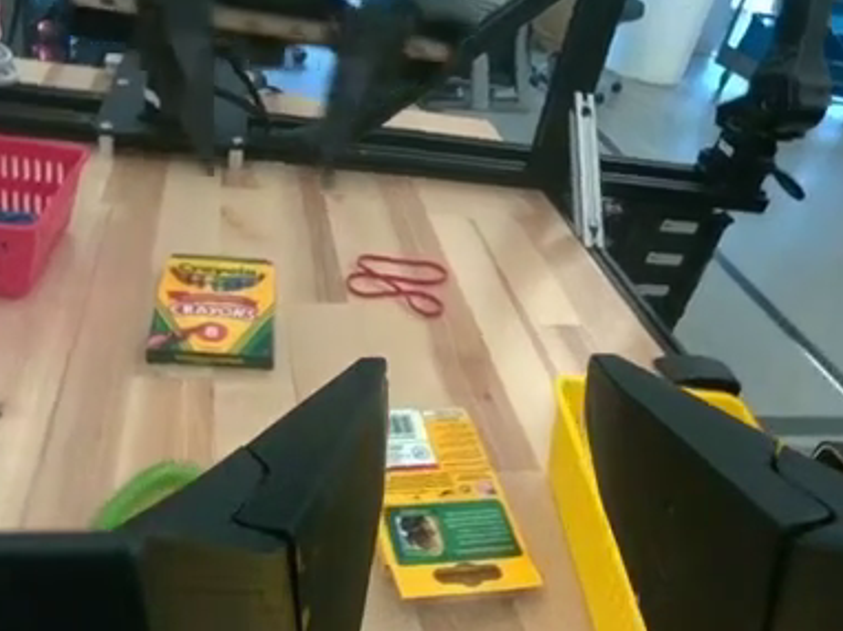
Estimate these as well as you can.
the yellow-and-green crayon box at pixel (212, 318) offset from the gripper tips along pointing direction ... 29.9 cm
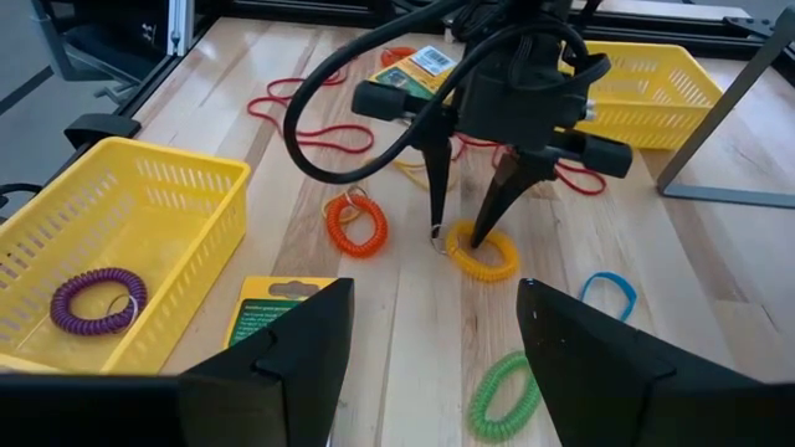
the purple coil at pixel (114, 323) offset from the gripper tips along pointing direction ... 11.1 cm
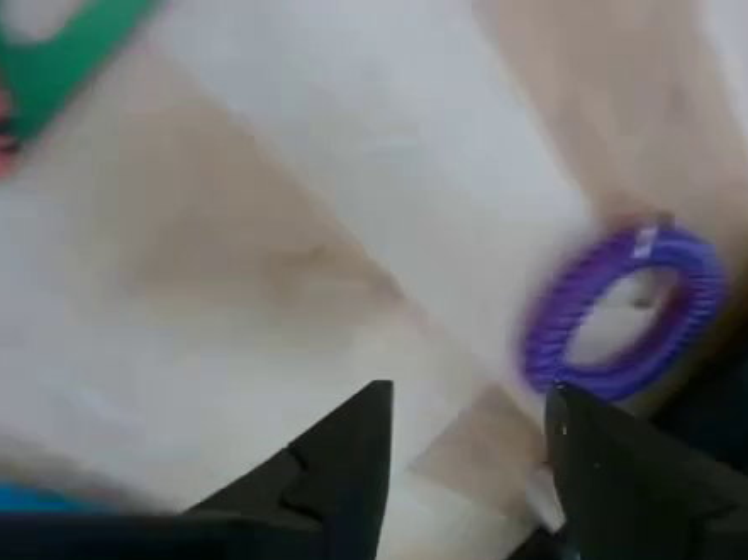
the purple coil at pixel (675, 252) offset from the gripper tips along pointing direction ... 3.1 cm
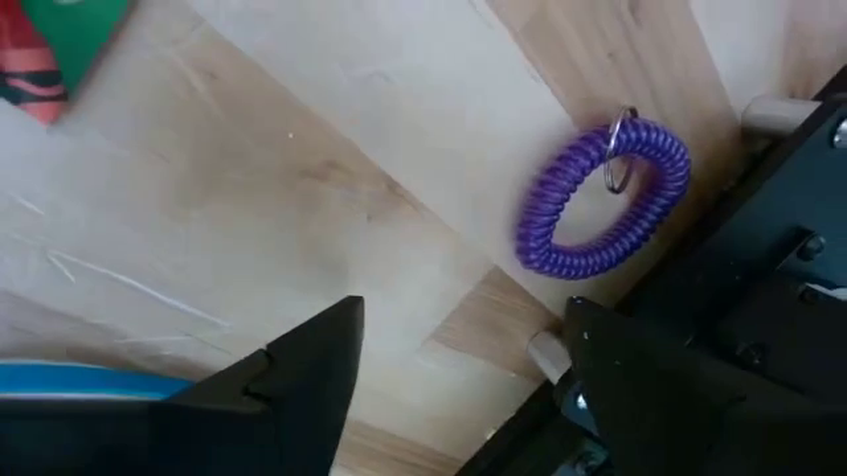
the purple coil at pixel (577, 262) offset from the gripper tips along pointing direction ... 2.4 cm
